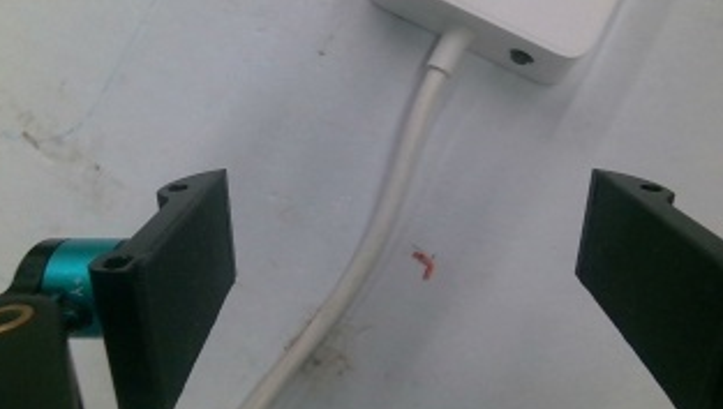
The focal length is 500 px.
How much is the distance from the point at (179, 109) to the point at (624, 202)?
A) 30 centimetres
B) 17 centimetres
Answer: B
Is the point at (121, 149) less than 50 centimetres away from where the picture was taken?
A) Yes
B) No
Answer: A
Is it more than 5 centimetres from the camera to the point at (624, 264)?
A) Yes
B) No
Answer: A
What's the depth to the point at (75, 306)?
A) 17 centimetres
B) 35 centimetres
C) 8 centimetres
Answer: C
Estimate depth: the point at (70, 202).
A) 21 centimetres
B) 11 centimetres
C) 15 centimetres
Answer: A
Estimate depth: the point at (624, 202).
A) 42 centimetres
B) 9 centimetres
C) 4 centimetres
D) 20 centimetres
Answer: B
